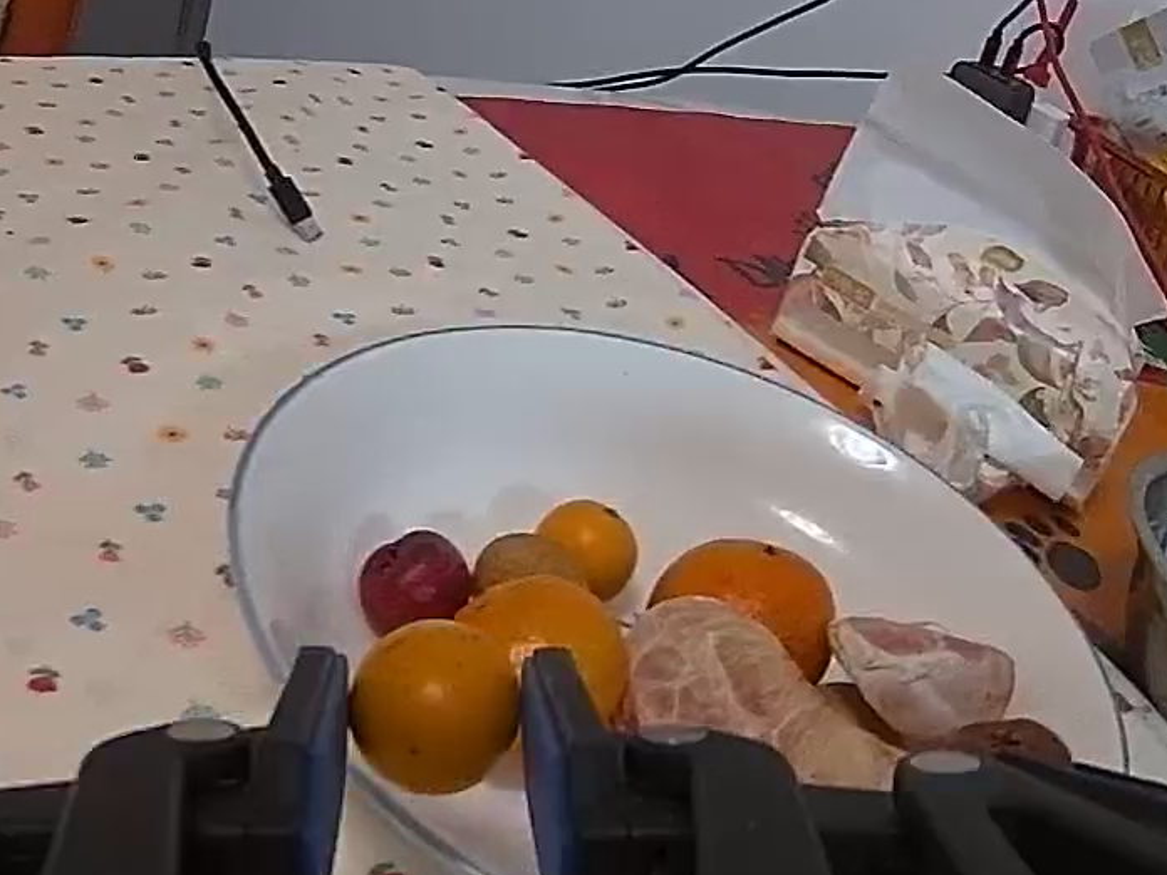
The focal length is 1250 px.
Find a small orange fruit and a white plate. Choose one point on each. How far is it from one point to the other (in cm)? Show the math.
Small orange fruit: at (589, 530), depth ~ 28.2 cm
White plate: at (458, 431), depth ~ 31.3 cm
Gap across the image ~ 3.6 cm
Depth gap = 31.3 - 28.2 = 3.1 cm
Straight-line distance = sqrt(gap across the image**2 + depth gap**2) = sqrt(3.6**2 + 3.1**2) = 4.8 cm
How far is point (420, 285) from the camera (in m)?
0.430
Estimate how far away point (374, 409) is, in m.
0.297
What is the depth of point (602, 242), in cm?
49.5
